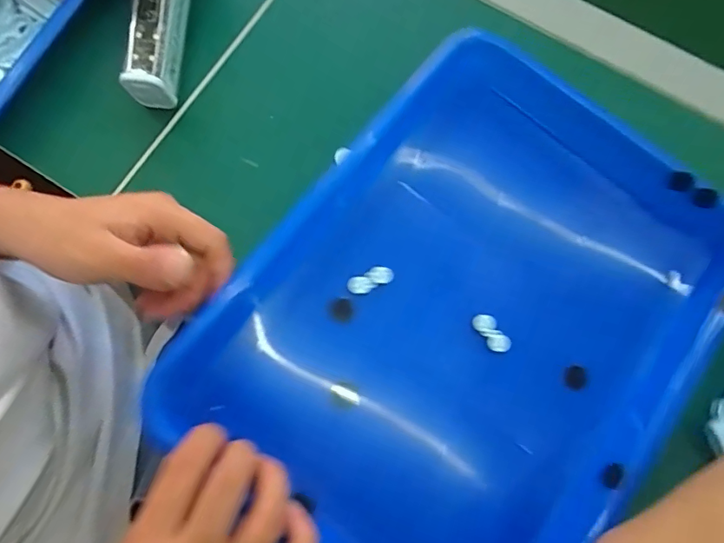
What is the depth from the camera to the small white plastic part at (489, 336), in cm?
30.2
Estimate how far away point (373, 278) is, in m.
0.302
